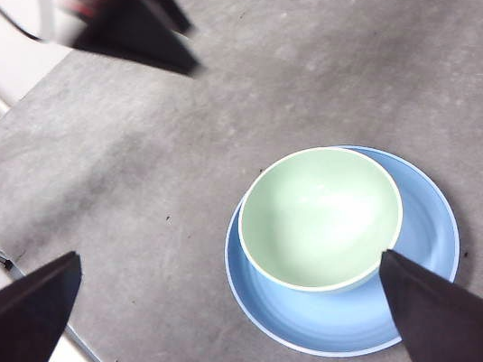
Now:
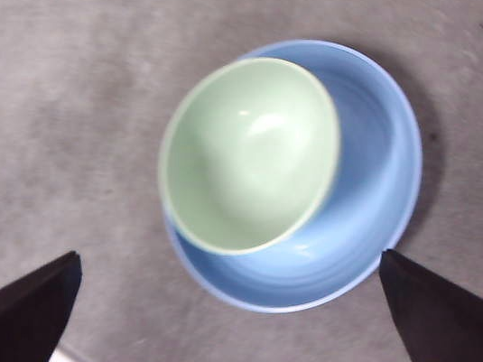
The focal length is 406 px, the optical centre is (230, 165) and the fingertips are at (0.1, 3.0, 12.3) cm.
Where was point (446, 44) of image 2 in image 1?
out of view
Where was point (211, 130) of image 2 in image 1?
[283, 193]
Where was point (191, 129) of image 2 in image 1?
[269, 186]
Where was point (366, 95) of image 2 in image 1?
[418, 206]
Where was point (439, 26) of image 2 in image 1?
out of view
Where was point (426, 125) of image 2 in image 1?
[462, 243]
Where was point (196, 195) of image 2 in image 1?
[259, 237]
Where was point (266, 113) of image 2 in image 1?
[335, 194]
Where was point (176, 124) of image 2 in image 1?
[261, 176]
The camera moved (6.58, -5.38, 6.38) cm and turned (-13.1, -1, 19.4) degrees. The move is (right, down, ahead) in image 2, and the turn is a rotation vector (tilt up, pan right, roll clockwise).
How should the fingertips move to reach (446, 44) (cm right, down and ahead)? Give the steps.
In image 1: out of view, so can't triangulate
Depth by eye ~ 28.0 cm
Right of the camera = (x - centre x) * depth / focal length = (446 - 230) * 28.0 / 406 = 14.9 cm
Down from the camera = (y - centre y) * depth / focal length = (44 - 165) * 28.0 / 406 = -8.3 cm
From the fingertips = (right, down, depth) - fingertips = (14.9, -8.3, 28.0) - (0.1, 3.0, 12.3) = (14.8, -11.3, 15.7) cm
Between the fingers? no
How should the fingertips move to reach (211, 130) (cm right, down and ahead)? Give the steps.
In image 1: (283, 193)
Lens distortion: small
Without the rotation = (283, 193) rotated by (13.1, 1, -19.4) degrees = (282, 80)
Disparity in x = 282 - 211 = 71 px
Pixels from centre = 282 - 230 = 52 px
Depth = (focal length * move right - pixels from centre * move ahead) / disparity = (406 * 6.58 - 52 * 6.38) / 71 = (2671.48 - 331.76) / 71 = 2339.72 / 71 = 33.0 cm
Right of the camera = (x - centre x) * depth / focal length = (211 - 230) * 33.0 / 406 = -1.5 cm
Down from the camera = (y - centre y) * depth / focal length = (130 - 165) * 33.0 / 406 = -2.8 cm
From the fingertips = (right, down, depth) - fingertips = (-1.5, -2.8, 33.0) - (0.1, 3.0, 12.3) = (-1.6, -5.8, 20.7) cm
Between the fingers? no
